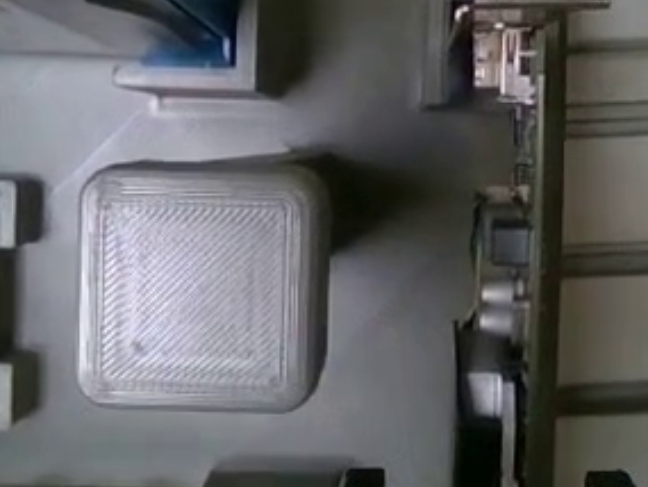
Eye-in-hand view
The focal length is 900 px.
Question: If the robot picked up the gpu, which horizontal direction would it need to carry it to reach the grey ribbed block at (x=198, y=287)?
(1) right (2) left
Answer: 2

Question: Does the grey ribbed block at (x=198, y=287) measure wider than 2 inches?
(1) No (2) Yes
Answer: 1

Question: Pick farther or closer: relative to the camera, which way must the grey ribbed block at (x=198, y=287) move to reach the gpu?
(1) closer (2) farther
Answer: 2

